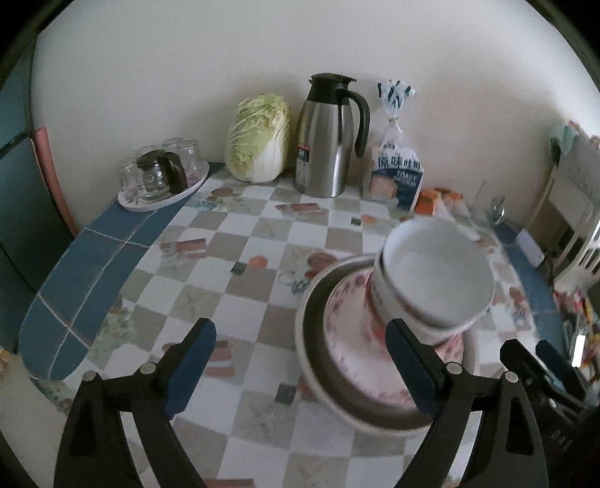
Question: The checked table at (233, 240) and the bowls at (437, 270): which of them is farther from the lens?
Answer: The checked table.

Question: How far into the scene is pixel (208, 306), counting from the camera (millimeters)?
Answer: 303 millimeters.

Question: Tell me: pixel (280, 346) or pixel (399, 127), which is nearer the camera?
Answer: Pixel (280, 346).

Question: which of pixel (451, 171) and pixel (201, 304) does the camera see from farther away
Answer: Pixel (451, 171).

